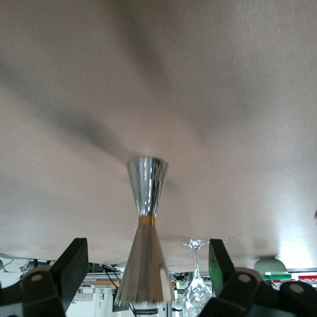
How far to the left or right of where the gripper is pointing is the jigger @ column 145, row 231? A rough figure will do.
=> left 5 mm
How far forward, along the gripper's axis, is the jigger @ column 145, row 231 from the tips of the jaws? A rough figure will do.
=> about 50 mm
